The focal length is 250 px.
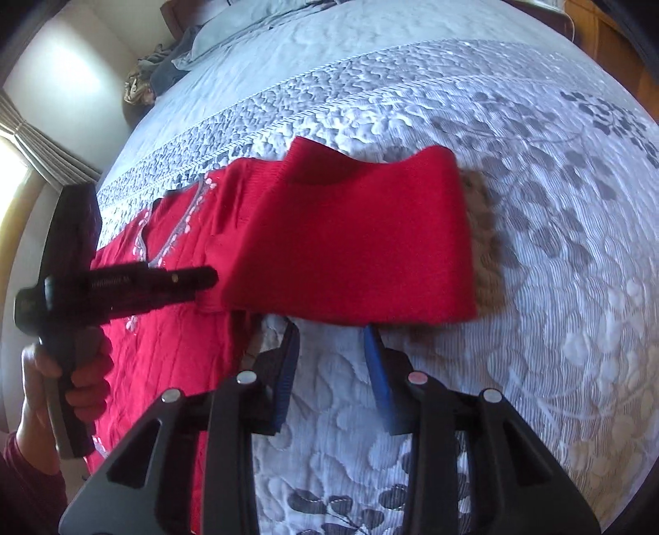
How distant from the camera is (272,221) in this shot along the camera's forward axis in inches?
6.23

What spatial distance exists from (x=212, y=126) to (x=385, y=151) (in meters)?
0.394

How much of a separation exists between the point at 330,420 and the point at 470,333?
94 millimetres

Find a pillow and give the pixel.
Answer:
(230, 24)

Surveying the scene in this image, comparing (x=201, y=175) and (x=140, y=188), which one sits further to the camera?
(x=140, y=188)

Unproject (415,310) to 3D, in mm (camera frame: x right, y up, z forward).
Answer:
(42, -20, 120)

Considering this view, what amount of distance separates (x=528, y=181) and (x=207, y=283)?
259 millimetres

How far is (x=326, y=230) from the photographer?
6.00 inches

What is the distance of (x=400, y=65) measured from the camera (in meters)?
0.249

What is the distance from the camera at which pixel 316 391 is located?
0.462 feet

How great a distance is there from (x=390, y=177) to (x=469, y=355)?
0.120 metres

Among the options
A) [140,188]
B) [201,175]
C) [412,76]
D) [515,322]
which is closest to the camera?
[515,322]

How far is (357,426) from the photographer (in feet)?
0.405

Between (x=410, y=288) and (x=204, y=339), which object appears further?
(x=204, y=339)

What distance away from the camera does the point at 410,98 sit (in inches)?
8.35

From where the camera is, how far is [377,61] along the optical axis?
27.7cm

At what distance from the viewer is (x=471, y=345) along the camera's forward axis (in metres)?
0.118

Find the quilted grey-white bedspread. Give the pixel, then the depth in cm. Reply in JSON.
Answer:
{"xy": [535, 287], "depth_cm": 11.2}

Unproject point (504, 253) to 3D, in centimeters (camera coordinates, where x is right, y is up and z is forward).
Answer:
(10.5, 1.0, 12.7)
